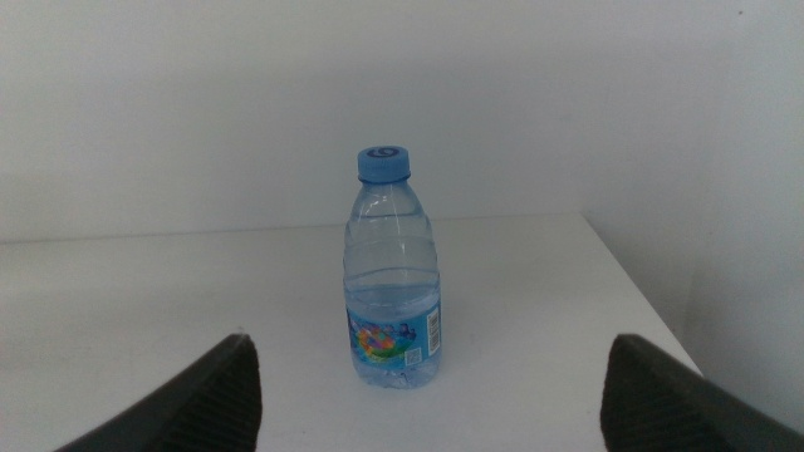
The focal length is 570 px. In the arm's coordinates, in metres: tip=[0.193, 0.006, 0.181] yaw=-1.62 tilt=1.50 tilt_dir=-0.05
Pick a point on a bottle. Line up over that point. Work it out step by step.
Bottle: at (392, 281)
Spot straight below the gripper: below the image
Gap right in the image ≈ -0.015 m
Gap up in the image ≈ 0.221 m
Image right, in the arm's axes = (cos(yaw), sin(yaw)) = (cos(-1.62), sin(-1.62)) = (-0.049, -0.999)
Image up, in the arm's axes = (-sin(yaw), cos(yaw)) = (0.999, -0.049)
Move = gap right × image right + gap up × image up = -0.015 × (-0.049, -0.999) + 0.221 × (0.999, -0.049) = (0.222, 0.004) m
Target = tip + move = (0.193, 0.006) + (0.222, 0.004) = (0.415, 0.010) m
Length of the move = √(0.222² + 0.004²) = 0.222 m
Lined up before moving (within 0.02 m)? 0.222 ≥ 0.02, so no
